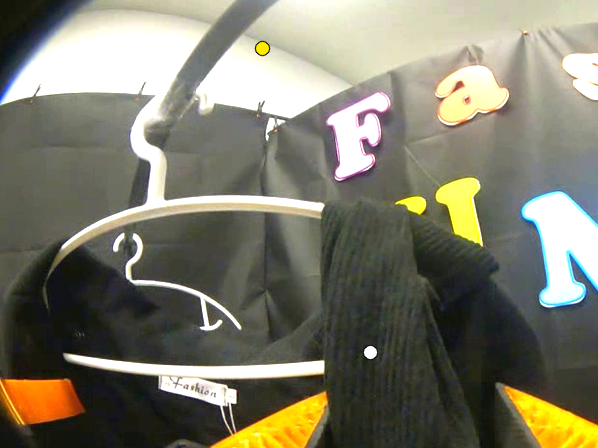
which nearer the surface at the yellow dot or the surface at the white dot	the surface at the white dot
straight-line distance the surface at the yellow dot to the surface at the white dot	2494 millimetres
